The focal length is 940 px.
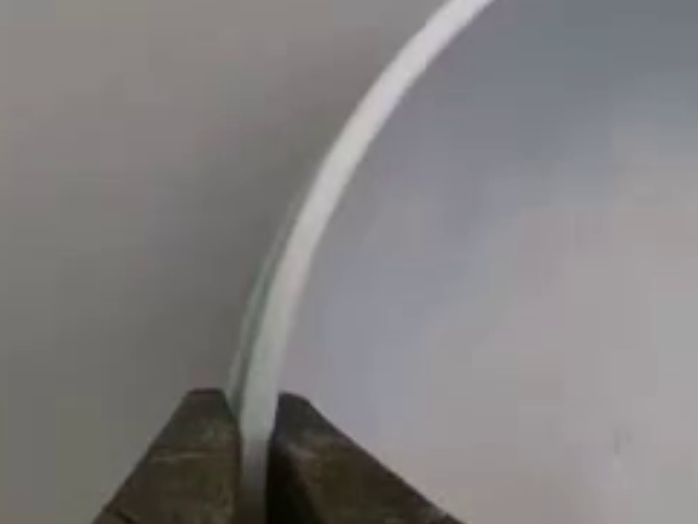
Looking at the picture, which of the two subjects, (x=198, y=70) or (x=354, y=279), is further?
(x=198, y=70)

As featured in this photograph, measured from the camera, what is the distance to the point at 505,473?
0.151m

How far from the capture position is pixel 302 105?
0.178 meters

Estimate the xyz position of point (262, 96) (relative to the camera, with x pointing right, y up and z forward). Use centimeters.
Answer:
(-1.7, 3.1, 17.7)

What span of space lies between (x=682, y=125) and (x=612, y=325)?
3.1cm

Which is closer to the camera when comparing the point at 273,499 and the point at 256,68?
the point at 273,499

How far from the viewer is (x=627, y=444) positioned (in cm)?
15.8

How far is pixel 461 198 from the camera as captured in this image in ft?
0.456

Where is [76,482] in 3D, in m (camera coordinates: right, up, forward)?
(-0.051, -0.042, 0.171)

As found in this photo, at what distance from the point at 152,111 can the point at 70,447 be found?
6.5 cm

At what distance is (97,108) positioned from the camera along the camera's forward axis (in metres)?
0.171

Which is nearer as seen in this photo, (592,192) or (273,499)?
(273,499)

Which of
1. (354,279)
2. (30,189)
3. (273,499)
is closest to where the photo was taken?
(273,499)

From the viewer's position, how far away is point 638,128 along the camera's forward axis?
14.6 centimetres

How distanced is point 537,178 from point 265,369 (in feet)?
0.212

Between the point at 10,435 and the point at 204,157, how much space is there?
0.210 feet

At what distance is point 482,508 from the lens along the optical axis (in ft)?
0.491

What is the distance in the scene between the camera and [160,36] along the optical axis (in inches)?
6.82

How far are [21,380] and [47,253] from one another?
25 mm

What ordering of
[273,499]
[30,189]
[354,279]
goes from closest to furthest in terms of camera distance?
[273,499], [354,279], [30,189]

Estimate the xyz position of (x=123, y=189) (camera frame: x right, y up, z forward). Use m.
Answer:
(-0.042, 0.014, 0.172)

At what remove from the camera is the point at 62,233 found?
0.170 meters

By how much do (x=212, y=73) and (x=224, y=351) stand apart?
0.052 metres
